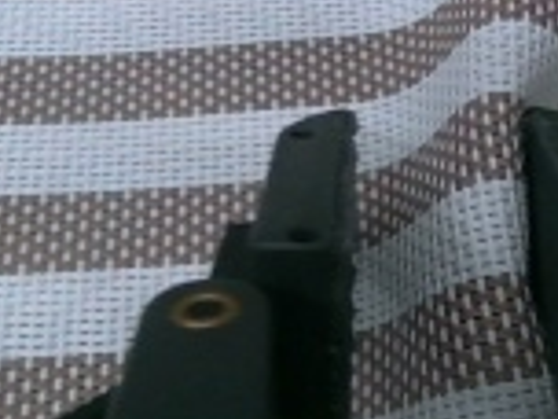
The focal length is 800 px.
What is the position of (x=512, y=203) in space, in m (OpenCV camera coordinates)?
(0.026, -0.001, 0.086)

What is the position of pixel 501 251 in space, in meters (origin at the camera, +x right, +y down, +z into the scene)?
(0.024, 0.005, 0.084)

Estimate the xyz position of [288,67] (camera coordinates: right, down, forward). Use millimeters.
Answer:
(1, -20, 110)

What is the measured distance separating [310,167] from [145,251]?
0.03 metres

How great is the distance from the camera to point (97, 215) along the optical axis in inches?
3.98

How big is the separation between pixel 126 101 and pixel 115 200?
1.5cm

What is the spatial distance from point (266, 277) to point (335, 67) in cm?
4.6

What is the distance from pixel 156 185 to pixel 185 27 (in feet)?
0.09

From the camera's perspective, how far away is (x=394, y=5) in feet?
0.37

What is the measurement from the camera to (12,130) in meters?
0.11

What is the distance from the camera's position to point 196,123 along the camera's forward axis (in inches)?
4.19

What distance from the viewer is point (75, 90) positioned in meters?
0.11

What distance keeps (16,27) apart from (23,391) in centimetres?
6.7

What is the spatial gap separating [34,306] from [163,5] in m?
0.05

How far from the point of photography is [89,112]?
0.359 ft

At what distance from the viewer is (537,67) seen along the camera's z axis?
90 millimetres

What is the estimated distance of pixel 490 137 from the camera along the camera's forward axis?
0.287ft

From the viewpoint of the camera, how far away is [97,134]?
4.23 inches
